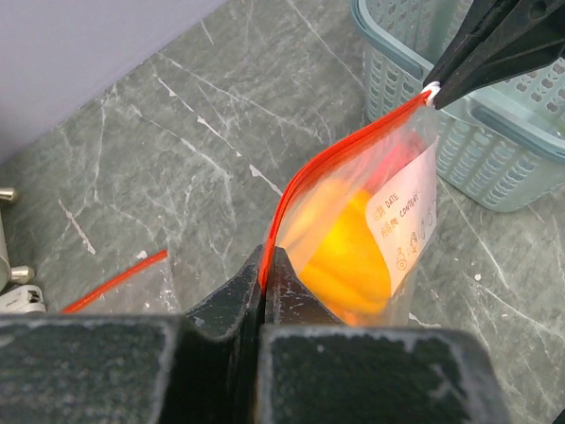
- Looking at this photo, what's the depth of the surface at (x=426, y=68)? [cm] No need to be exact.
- 32 cm
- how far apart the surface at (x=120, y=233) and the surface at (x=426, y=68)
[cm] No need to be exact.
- 40 cm
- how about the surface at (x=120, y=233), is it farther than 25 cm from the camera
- Yes
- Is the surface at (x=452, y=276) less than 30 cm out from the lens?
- No
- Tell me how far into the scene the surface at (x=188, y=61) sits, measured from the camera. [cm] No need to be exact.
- 58 cm
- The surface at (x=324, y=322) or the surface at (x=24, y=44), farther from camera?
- The surface at (x=24, y=44)
